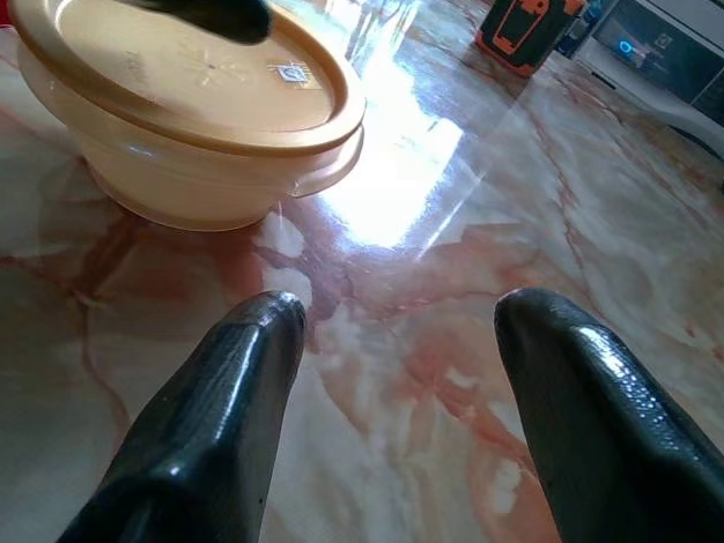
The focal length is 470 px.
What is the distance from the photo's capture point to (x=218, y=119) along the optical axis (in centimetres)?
15.1

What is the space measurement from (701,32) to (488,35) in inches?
19.03

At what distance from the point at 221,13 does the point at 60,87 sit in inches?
2.00

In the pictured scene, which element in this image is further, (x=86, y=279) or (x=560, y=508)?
(x=86, y=279)

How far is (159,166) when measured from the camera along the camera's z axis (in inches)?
5.39

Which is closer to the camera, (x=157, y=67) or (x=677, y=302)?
(x=157, y=67)

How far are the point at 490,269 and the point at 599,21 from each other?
30.15 inches

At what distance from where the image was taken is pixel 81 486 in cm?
11.6

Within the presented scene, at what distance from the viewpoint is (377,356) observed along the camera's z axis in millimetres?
182

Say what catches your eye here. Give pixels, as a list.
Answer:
- lidded container (181, 104)

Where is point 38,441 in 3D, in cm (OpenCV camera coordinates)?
(-8.3, 4.4, 11.8)

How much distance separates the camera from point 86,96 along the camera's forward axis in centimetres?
12.1

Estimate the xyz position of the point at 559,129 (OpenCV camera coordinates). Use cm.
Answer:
(19.3, -13.9, 44.9)

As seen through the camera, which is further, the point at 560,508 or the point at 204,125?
the point at 204,125

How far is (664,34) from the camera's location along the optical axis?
2.468ft

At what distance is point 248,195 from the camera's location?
160mm

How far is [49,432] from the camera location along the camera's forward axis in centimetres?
12.0

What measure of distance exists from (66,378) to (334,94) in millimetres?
141
